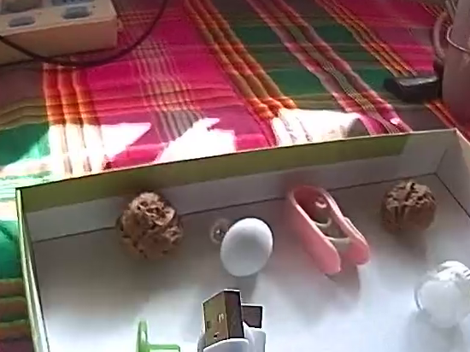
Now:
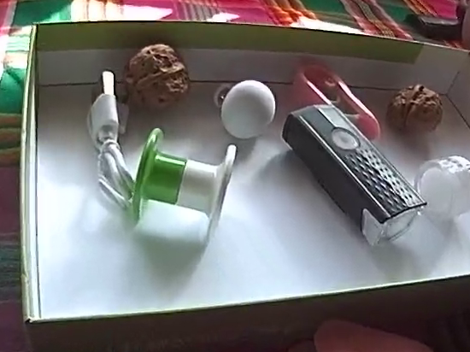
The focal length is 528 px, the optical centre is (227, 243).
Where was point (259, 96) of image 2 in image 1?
[255, 235]
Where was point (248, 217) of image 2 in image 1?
out of view
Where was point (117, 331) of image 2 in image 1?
out of view
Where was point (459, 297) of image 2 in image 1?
out of view
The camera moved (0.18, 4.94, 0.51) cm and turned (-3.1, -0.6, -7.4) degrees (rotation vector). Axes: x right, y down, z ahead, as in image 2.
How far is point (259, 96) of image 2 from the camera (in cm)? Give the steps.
In image 1: (255, 235)
Lens distortion: too large to triangulate
Depth ≈ 21.9 cm
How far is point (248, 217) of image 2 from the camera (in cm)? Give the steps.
In image 1: out of view, so can't triangulate
Depth ≈ 20.6 cm
